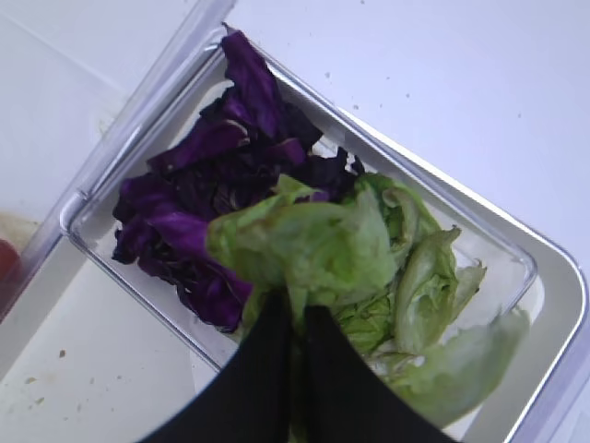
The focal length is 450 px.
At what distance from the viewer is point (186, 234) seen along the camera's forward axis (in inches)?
9.57

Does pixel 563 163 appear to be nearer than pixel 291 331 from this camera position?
No

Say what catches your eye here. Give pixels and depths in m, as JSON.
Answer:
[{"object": "light green lettuce leaf", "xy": [309, 244], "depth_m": 0.113}]

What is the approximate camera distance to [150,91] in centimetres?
28.3

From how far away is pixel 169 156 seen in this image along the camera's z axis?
243mm

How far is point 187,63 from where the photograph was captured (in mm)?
251

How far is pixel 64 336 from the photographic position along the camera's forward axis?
0.878ft

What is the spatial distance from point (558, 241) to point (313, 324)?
21.6cm

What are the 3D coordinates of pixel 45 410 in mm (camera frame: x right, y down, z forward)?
(-146, 117, 262)

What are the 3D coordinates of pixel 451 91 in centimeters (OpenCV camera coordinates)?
(9.3, -7.0, 27.4)

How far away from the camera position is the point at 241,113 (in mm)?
238

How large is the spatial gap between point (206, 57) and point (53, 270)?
0.492 feet

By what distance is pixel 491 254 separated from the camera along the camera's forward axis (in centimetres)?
25.9

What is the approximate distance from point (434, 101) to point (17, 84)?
0.263 metres

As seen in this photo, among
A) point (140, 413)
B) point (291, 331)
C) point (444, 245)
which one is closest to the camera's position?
point (291, 331)

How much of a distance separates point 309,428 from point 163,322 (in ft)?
0.631

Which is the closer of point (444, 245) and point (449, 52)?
point (444, 245)

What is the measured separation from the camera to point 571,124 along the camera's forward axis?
0.267 metres
